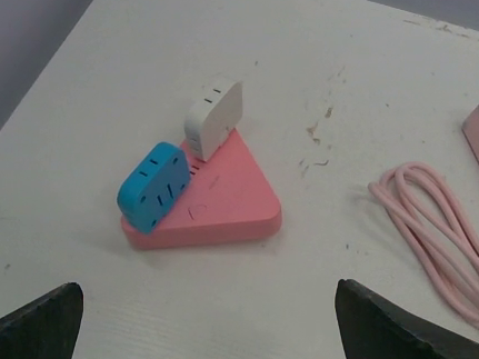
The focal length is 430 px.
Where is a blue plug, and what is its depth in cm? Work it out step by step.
Position in the image: (158, 180)
Endpoints: (127, 218), (183, 154)
Size in the image = √((183 − 127)² + (218 − 154)²) = 85 px
Actual size ≈ 6.5 cm
Distance = focal length × actual size ÷ size in the image = 430 × 6.5 ÷ 85 = 32.9 cm
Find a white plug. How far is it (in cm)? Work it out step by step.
Position in the image: (216, 113)
Endpoints: (190, 150), (236, 82)
Size in the image = √((236 − 190)² + (150 − 82)²) = 82 px
Actual size ≈ 6.7 cm
Distance = focal length × actual size ÷ size in the image = 430 × 6.7 ÷ 82 = 35.1 cm
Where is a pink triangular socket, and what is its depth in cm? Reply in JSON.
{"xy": [230, 203], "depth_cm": 35.9}
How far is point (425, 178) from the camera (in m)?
0.424
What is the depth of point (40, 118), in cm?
44.0
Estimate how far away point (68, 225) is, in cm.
39.0
